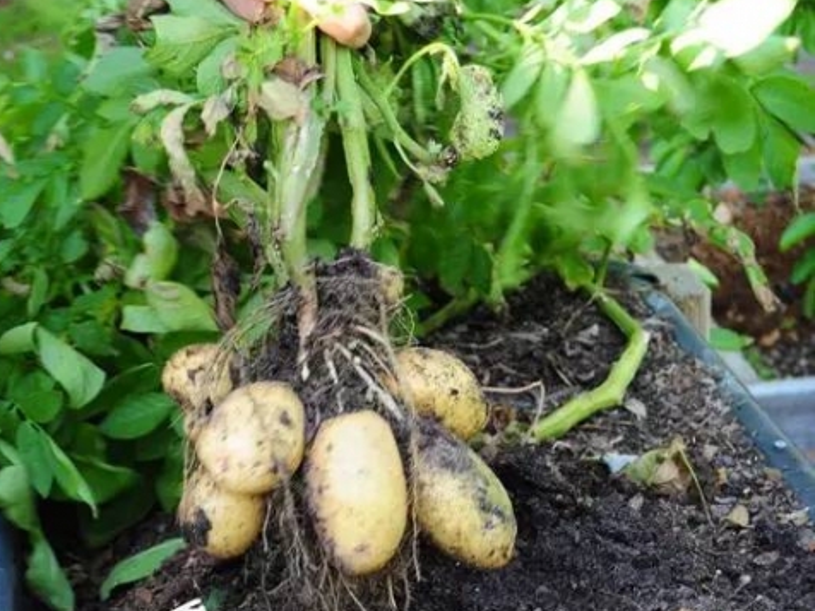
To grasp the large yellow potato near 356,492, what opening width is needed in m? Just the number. 0.05
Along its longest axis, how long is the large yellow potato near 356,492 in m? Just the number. 0.09
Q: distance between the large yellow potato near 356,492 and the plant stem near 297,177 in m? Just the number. 0.19
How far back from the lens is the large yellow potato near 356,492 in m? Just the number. 1.22
